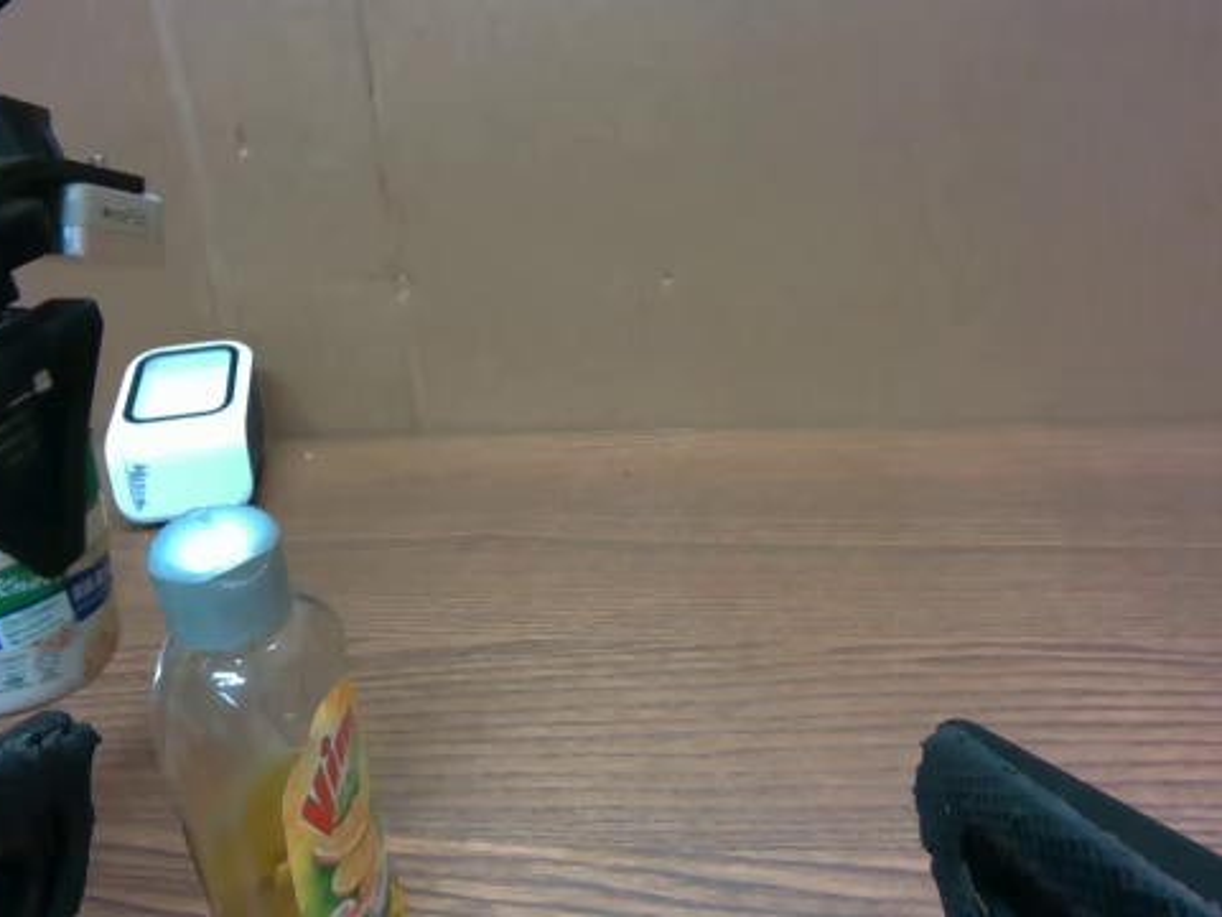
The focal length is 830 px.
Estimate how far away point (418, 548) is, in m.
0.502
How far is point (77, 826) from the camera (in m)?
0.090
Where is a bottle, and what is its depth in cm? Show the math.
Position in the image: (258, 737)
Opposite edges: (156, 745), (352, 700)
Apparent size = sqrt((352 - 156)^2 + (745 - 700)^2) = 201 px
True size: about 4.9 cm
Distance = focal length * true size / apparent size = 830 * 4.9 / 201 = 20.2 cm
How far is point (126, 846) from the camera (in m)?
0.316
